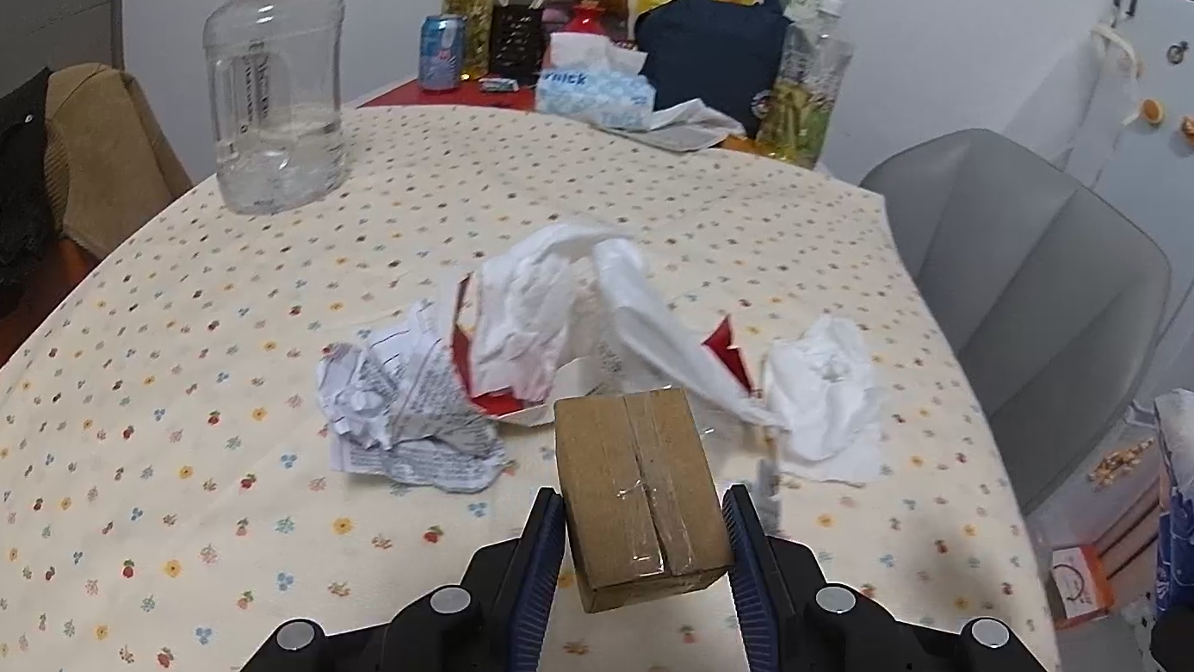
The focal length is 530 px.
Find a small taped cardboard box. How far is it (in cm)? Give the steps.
Position in the image: (627, 446)
Opposite edges: (568, 508), (713, 481)
Size in pixels = sqrt((713 - 568)^2 + (508 - 481)^2) = 147 px
Physical size ≈ 3.1 cm
Distance = focal length * physical size / size in pixels = 530 * 3.1 / 147 = 11.2 cm
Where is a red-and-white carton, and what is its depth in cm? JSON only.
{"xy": [503, 399], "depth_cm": 20.6}
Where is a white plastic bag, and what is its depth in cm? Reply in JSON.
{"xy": [554, 308], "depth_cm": 21.9}
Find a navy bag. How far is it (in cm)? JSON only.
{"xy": [714, 50], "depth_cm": 60.9}
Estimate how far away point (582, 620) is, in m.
0.170
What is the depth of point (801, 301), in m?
0.362
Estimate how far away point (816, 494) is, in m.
0.232
